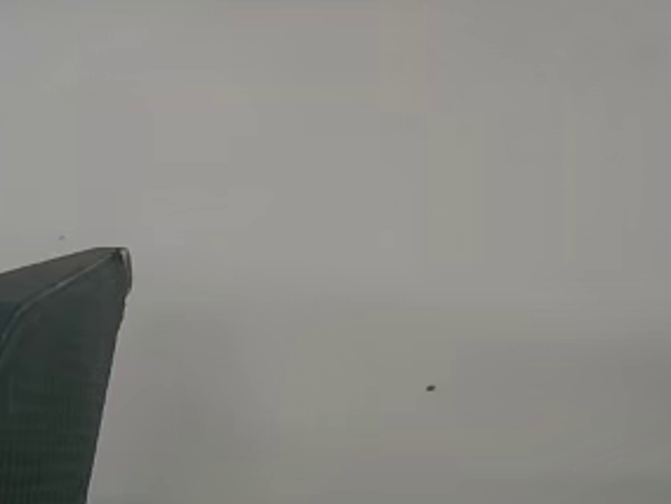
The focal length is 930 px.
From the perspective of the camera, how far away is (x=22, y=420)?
0.241 ft

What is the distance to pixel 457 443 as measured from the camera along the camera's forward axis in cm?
11.9

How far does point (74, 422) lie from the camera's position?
0.084m

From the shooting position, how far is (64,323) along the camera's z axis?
0.083 metres

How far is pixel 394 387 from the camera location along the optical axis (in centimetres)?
12.6

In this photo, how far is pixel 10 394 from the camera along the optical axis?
72 mm

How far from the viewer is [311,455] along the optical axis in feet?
0.391

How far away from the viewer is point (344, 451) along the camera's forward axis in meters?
0.120

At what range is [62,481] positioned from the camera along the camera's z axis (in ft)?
0.267

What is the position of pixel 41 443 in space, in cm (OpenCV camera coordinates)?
(-2.4, 1.6, 7.7)
